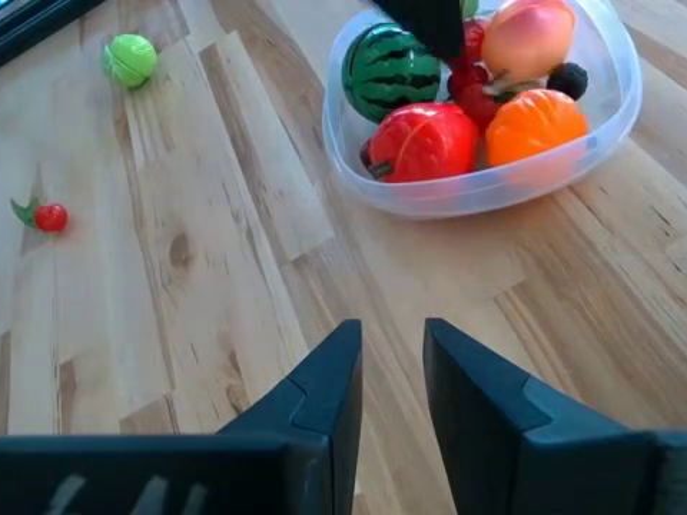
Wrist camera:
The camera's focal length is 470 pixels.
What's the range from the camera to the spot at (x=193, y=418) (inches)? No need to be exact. About 11 in.
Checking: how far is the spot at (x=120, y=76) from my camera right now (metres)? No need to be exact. That's 0.47 m.
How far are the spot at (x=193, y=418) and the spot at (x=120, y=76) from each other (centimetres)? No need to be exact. That's roughly 36 cm.
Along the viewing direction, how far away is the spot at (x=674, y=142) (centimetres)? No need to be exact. Maybe 26 cm.
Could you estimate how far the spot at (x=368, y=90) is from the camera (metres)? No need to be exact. 0.30 m.
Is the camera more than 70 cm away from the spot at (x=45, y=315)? No
